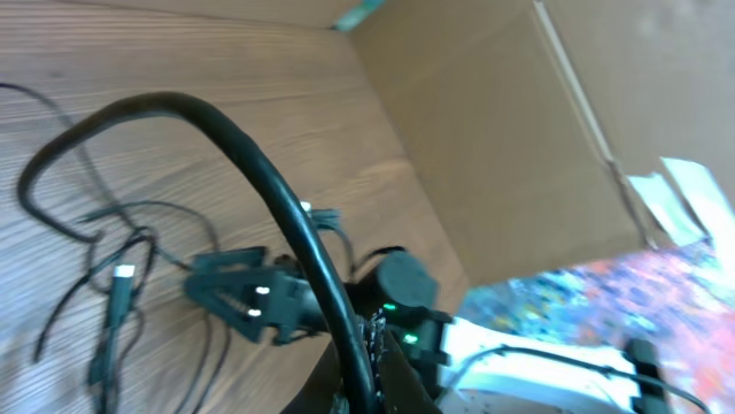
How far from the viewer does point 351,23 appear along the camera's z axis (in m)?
1.01

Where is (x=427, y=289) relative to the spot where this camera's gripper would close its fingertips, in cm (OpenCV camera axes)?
(5.8, 4.5, 26.7)

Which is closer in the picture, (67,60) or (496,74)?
(67,60)

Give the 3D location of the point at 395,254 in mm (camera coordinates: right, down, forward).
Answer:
(26, 46, 365)

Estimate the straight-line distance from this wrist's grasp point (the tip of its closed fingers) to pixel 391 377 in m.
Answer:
0.03

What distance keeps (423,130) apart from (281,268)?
2.494 ft

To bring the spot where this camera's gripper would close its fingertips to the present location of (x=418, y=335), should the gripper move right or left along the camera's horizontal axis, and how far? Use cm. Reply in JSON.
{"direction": "right", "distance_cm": 5.3}

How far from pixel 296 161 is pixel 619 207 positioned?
722 mm

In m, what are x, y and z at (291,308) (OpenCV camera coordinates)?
(-0.070, 0.091, 0.334)

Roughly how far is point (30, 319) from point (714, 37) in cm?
109.9

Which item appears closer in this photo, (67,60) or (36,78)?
(36,78)

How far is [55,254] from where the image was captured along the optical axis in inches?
15.61

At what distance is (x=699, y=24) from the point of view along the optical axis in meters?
0.68

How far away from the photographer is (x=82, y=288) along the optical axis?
0.40 meters

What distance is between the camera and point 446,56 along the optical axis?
91.9cm

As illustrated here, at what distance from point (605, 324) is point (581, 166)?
42.5 centimetres

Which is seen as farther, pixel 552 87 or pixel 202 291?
pixel 552 87

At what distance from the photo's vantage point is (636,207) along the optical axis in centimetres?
82.1

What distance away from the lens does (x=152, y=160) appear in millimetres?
509

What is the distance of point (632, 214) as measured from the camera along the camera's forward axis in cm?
83.0

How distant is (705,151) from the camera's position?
732mm

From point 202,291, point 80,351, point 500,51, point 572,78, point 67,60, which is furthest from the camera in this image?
point 500,51

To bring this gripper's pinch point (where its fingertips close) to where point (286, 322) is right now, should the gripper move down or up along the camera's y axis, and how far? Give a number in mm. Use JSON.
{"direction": "down", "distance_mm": 69}

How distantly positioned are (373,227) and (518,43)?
1.720 feet

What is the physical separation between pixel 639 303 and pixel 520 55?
0.66 m

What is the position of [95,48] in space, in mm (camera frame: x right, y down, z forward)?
(-371, -215, 502)

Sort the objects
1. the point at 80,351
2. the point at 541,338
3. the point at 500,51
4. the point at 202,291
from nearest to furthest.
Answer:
the point at 202,291 < the point at 80,351 < the point at 500,51 < the point at 541,338
